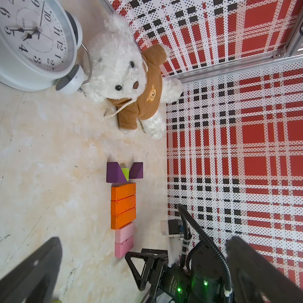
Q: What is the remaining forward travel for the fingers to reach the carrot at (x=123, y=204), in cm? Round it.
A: 24
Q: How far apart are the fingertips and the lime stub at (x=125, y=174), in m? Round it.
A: 0.32
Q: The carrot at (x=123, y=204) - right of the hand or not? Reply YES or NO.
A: NO
